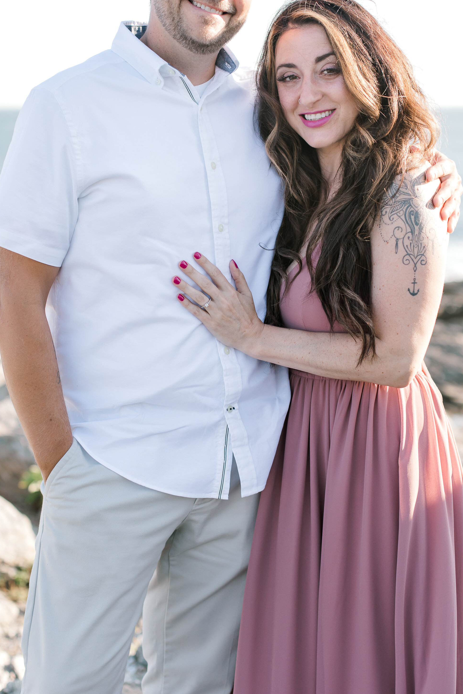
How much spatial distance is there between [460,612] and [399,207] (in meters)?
1.29

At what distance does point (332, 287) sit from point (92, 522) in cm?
103

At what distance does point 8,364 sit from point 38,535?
1.80 feet

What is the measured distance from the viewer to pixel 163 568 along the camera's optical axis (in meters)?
2.31

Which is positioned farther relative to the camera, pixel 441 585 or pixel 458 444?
pixel 458 444

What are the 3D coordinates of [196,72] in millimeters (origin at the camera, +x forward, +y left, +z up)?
(2134, 113, 899)

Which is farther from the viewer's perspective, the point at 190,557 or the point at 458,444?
the point at 458,444

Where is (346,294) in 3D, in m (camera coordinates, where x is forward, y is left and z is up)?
(2.10, -0.37, 0.17)

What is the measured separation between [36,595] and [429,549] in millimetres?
1195

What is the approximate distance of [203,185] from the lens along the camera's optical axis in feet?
6.67

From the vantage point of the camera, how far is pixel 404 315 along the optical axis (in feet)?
6.71

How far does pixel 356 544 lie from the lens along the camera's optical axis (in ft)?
6.97

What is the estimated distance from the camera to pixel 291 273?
230 centimetres

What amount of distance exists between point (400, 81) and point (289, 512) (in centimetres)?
150

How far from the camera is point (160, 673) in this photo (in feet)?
7.58

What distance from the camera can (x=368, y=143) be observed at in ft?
7.30

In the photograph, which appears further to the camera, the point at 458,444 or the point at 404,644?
the point at 458,444

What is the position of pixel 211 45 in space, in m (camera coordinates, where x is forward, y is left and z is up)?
(2.06, 0.06, 0.95)

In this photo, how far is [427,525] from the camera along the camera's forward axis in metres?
2.10

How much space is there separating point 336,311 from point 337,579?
2.75 feet

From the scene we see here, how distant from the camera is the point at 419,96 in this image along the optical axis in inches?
91.9
